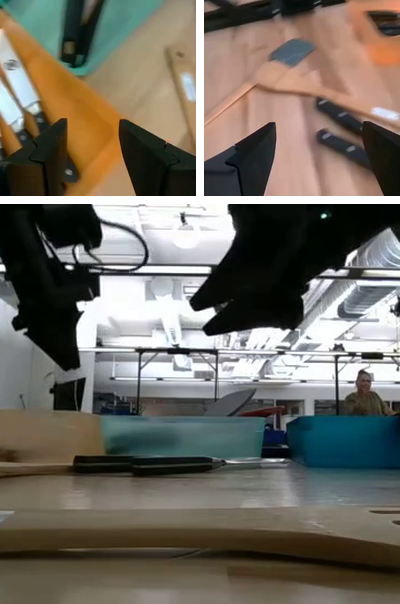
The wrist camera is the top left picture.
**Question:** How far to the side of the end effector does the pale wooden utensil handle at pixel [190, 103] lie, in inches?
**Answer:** From here, 5.4 in to the right.

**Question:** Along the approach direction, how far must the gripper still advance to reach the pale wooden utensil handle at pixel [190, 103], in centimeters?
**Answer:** 11.7 cm ahead.

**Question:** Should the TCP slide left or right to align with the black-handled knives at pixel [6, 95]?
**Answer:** Hmm, left.

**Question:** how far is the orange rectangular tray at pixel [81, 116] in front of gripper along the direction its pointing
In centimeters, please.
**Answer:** Roughly 12.1 cm ahead of the tips.

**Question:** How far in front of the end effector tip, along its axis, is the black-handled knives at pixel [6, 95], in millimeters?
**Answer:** Something like 136 mm.

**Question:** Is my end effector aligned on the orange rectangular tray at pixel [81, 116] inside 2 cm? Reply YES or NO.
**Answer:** NO

